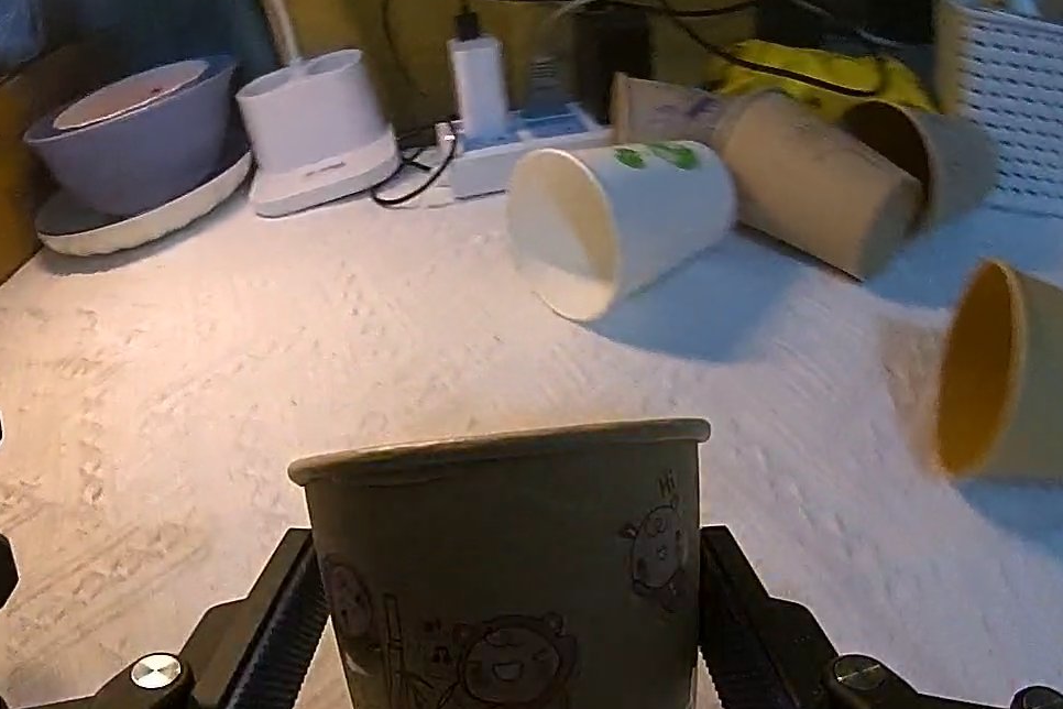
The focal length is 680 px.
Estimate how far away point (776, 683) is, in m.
0.075
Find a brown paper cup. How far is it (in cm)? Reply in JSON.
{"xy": [514, 585], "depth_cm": 7.8}
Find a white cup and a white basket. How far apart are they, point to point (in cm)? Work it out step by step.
White cup: at (600, 222), depth ≈ 24.8 cm
White basket: at (1027, 78), depth ≈ 26.1 cm
Gap across the image ≈ 26.2 cm
Depth gap = 26.1 - 24.8 = 1.3 cm
Straight-line distance = √(gap across the image² + depth gap²) = √(26.2² + 1.3²) = 26.2 cm
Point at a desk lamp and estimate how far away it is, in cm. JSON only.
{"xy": [325, 143], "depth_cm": 41.7}
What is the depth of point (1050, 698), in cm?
6.0
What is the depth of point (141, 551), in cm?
20.3
